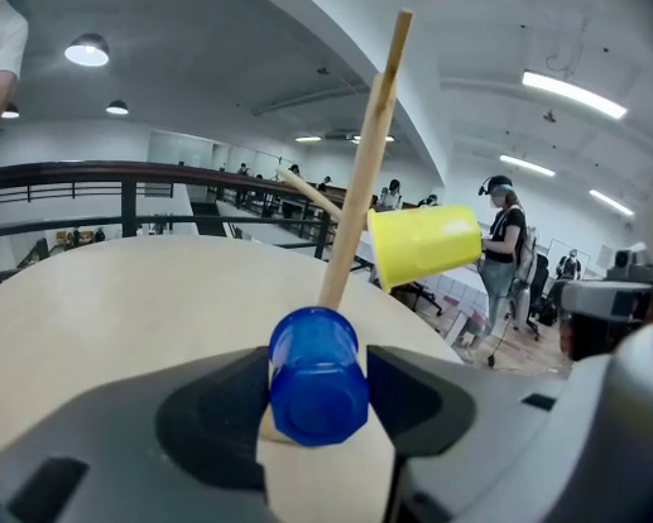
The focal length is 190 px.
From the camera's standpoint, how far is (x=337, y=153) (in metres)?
5.590

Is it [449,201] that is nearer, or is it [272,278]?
[272,278]

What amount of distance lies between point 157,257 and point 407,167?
6366 millimetres

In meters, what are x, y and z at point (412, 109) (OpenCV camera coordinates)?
(1.045, -1.816, 1.801)

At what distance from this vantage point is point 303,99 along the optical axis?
12.351ft

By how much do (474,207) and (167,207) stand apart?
7831 mm

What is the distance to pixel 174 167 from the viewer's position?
614mm

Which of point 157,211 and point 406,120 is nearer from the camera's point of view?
point 406,120

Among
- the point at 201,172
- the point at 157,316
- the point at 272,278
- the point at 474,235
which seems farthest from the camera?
the point at 201,172

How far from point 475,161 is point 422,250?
6.221 m

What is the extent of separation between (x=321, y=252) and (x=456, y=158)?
5.387 meters

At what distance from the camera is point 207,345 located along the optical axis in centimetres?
23.6

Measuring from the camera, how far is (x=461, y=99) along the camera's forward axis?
2465 millimetres

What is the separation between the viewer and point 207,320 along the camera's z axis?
28.0 centimetres

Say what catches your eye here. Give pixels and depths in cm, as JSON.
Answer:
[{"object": "blue cup", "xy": [317, 374], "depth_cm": 7.5}]

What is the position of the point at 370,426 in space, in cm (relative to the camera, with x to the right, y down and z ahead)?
(5.5, 20.3, 19.1)

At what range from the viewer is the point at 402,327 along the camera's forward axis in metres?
0.409

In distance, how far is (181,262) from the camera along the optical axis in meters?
0.418
